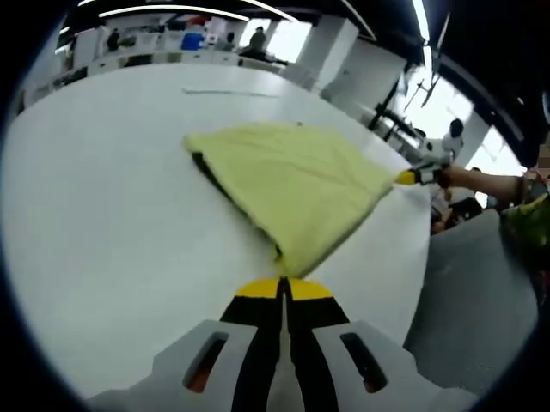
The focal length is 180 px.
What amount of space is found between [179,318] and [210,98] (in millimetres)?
422

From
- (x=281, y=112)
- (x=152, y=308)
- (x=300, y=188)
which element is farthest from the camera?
(x=281, y=112)

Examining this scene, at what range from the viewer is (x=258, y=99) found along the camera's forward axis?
17.48 inches

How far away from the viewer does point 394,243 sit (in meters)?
0.222

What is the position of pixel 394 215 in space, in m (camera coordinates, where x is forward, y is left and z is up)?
(0.276, -0.198, -0.024)

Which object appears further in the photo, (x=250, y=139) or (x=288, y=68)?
(x=288, y=68)

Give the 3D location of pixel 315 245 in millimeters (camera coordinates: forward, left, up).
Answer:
(157, -30, -38)

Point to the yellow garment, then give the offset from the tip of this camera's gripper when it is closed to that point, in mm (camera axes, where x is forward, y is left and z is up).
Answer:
(296,184), offset (82, -19, 70)

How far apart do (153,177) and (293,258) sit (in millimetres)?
159

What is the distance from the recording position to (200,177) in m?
0.179

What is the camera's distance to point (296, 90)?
78.2cm

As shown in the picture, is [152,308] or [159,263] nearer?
[152,308]

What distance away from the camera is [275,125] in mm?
324

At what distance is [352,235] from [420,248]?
16.8 centimetres

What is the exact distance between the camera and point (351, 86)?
3.904 m

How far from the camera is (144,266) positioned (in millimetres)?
99

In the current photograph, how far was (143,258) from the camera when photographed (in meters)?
0.102

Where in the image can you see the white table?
(103, 215)

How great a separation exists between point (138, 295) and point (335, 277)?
163mm
